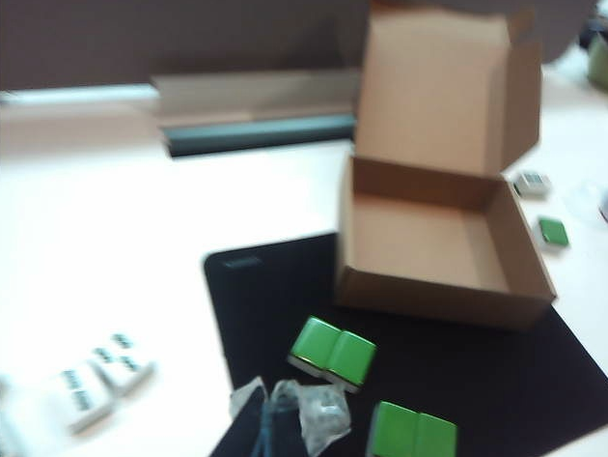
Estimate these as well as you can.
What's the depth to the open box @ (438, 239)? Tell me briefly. Relative to the camera, the open box @ (438, 239) sits at a depth of 53.2 cm.
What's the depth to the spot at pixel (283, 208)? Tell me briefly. Relative to the camera, the spot at pixel (283, 208) sits at a depth of 53.1 cm.
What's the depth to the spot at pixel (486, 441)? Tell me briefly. Relative to the camera, the spot at pixel (486, 441) sits at a depth of 38.2 cm.
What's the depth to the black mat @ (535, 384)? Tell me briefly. Relative to the camera, the black mat @ (535, 384) sits at a depth of 42.5 cm.
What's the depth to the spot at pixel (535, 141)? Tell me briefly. Relative to the camera, the spot at pixel (535, 141) sits at a depth of 50.1 cm.
